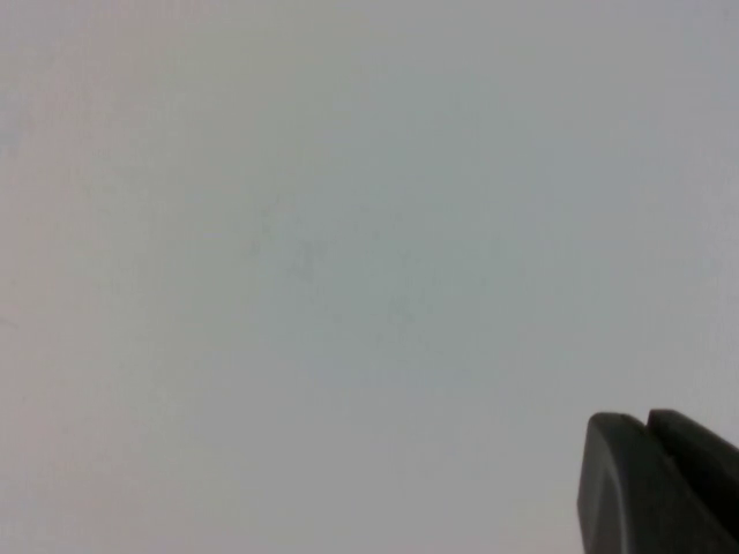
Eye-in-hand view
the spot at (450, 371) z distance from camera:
39.5 cm.
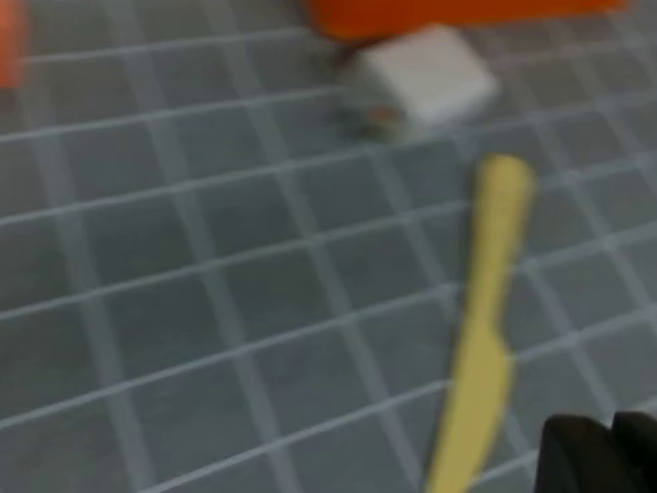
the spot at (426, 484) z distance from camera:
33.4 cm.
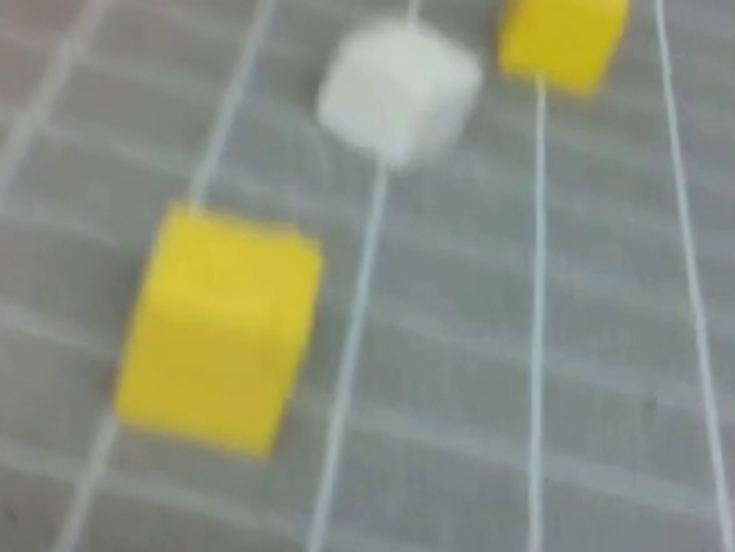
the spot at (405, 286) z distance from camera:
35.8 cm.
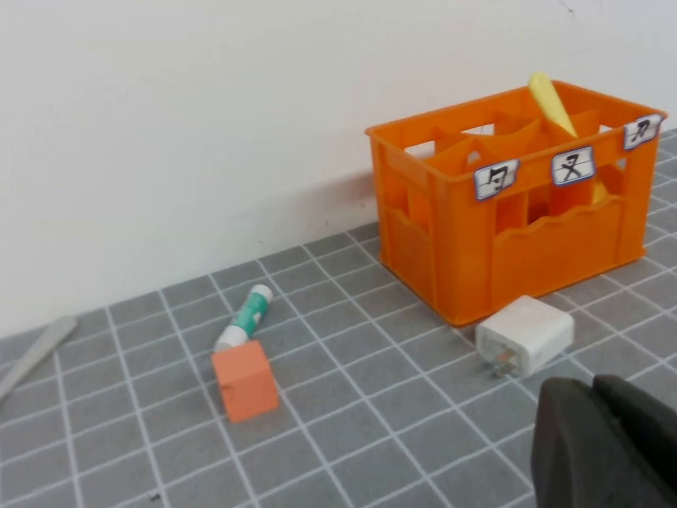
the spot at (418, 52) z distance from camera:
63.7 cm.
